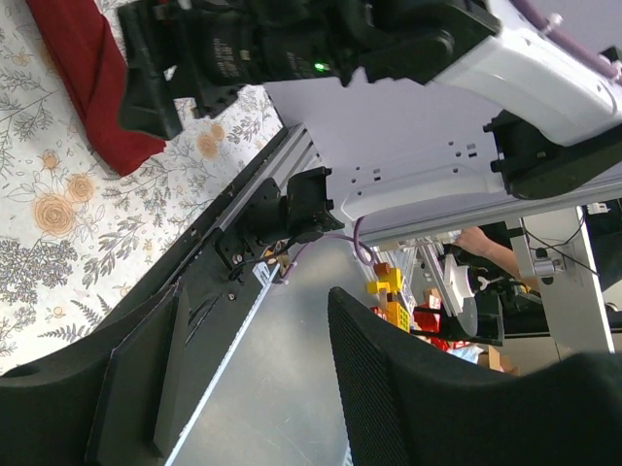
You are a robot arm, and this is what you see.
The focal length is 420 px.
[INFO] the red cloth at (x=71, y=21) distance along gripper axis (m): 0.383
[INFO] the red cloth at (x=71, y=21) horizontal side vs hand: left
